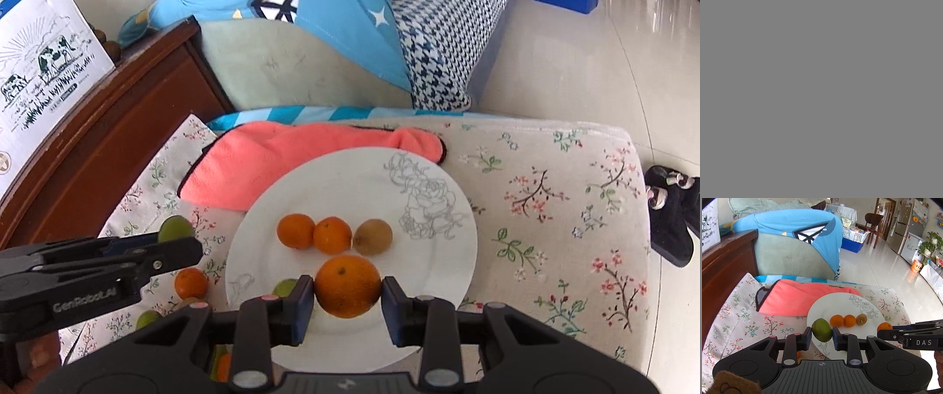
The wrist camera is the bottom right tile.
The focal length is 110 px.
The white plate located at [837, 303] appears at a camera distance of 305 millimeters.
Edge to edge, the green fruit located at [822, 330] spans 26 millimeters.
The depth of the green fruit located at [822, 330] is 143 millimeters.
